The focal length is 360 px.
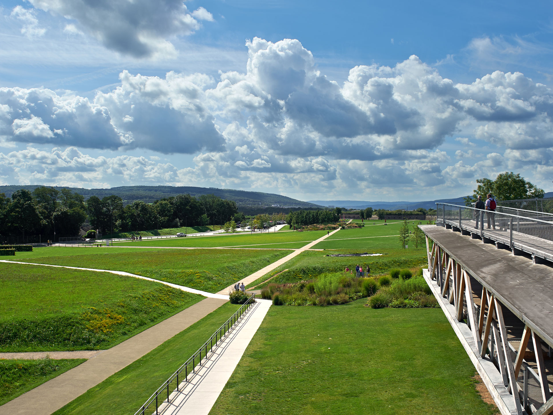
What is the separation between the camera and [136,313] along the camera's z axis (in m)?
27.4

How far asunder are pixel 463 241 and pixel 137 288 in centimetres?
2742

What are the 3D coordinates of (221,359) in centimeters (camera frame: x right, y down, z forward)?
(-272, 755, 1790)

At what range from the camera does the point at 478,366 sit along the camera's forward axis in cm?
1016

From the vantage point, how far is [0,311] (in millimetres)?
23746

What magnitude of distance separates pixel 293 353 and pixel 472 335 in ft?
31.2

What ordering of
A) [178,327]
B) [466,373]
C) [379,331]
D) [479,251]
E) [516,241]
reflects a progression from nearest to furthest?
[516,241]
[479,251]
[466,373]
[379,331]
[178,327]

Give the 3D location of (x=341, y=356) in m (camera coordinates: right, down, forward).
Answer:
(3.30, 7.57, 18.28)

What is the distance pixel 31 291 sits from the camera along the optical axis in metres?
29.4

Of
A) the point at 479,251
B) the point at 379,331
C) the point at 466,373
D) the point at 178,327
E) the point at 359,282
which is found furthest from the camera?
the point at 359,282

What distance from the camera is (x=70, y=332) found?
22.5 meters

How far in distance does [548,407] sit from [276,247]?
6517 cm

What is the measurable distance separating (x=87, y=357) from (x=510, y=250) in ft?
70.5

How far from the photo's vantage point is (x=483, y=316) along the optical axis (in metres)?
10.7

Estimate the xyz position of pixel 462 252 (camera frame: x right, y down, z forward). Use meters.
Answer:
(6.52, 1.57, 12.51)

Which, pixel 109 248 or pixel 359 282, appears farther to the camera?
pixel 109 248

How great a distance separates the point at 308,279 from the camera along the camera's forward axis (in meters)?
42.0

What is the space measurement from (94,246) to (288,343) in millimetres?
68521

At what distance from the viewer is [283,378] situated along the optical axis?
16.0 meters

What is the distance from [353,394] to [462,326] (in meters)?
5.01

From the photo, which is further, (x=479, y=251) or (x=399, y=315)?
(x=399, y=315)

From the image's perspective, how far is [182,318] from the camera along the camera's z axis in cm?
2823
